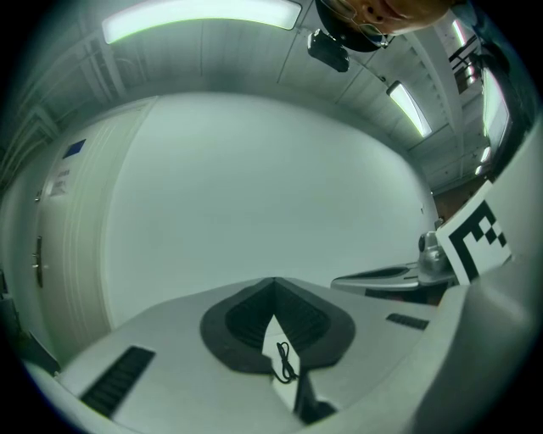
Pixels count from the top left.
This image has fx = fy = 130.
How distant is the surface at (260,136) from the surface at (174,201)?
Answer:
Roughly 50.9 cm in a straight line.
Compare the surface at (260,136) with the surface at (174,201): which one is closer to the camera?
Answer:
That would be the surface at (174,201).
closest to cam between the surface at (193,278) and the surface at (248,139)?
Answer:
The surface at (193,278) is nearer the lens.
